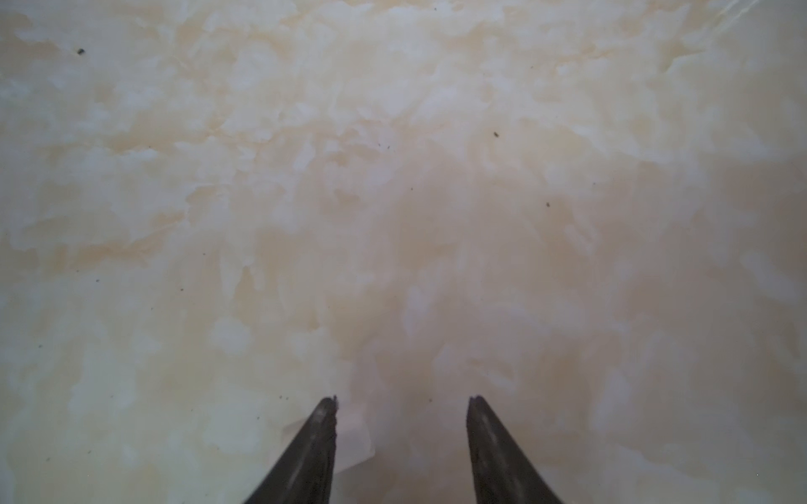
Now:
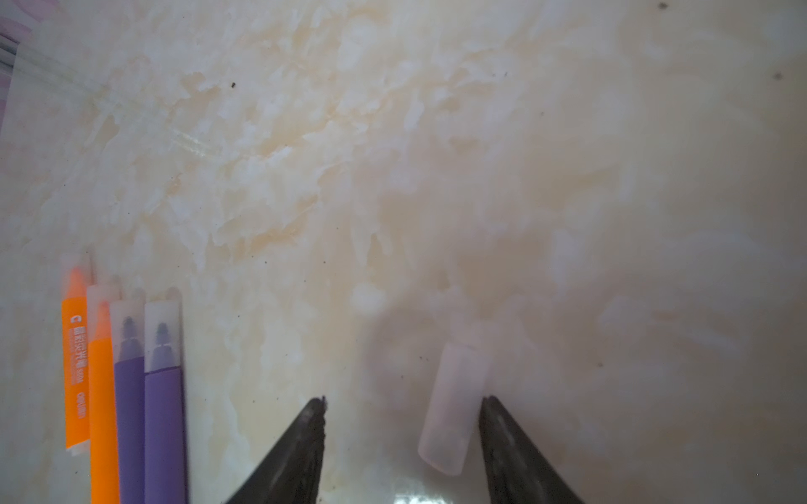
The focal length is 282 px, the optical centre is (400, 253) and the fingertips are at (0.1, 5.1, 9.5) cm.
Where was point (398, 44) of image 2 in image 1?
[298, 85]
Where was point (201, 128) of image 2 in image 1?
[13, 89]
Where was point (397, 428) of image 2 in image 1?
[245, 473]
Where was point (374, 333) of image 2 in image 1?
[232, 371]
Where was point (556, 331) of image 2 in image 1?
[402, 372]
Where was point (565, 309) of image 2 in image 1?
[411, 353]
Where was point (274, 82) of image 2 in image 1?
[145, 70]
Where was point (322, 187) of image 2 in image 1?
[191, 205]
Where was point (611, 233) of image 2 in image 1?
[448, 296]
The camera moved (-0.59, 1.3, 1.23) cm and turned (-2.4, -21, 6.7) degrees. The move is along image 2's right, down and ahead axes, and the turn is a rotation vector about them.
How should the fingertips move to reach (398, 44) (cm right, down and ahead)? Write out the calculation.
In image 1: (298, 85)
Lens distortion: small
Corrected for the turn = (298, 85) rotated by (2.4, 21, -6.7) degrees = (386, 88)
Parallax in y = 88 - 44 = 44 px
Pixels from centre = 88 - 253 = -165 px
Depth = (focal length · move down - pixels from centre · move ahead) / parallax = (282 · 1.3 - (-165) · 1.23) / 44 = (366.6 - (-202.95)) / 44 = 569.55 / 44 = 12.9 cm
Right of the camera ≈ -0.1 cm
Down from the camera ≈ -8.9 cm
Offset = (right, down, depth) - fingertips = (-0.1, -8.9, 12.9) - (0.1, 5.1, 9.5) = (-0.2, -14.0, 3.4) cm
Between the fingers? no
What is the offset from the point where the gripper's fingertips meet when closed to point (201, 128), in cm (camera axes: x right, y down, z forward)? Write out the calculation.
In image 1: (13, 89)
Lens distortion: small
Corrected for the turn = (13, 89) rotated by (2.4, 21, -6.7) degrees = (203, 155)
Parallax in y = 155 - 128 = 27 px
Pixels from centre = 155 - 253 = -98 px
Depth = (focal length · move down - pixels from centre · move ahead) / parallax = (282 · 1.3 - (-98) · 1.23) / 27 = (366.6 - (-120.54)) / 27 = 487.14 / 27 = 18.0 cm
Right of the camera ≈ -12.7 cm
Down from the camera ≈ -7.5 cm
Offset = (right, down, depth) - fingertips = (-12.7, -7.5, 18.0) - (0.1, 5.1, 9.5) = (-12.8, -12.6, 8.5) cm
Between the fingers? no
